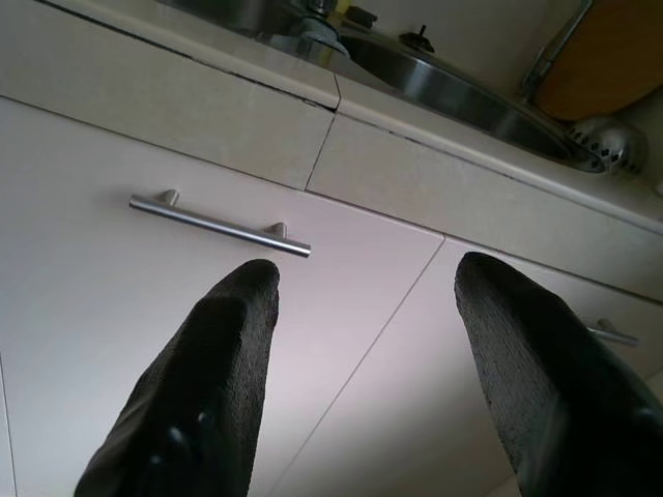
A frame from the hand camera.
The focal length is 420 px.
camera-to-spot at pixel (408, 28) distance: 815 mm
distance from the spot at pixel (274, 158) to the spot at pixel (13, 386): 454 mm
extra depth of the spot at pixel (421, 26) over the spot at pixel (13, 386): 310 mm
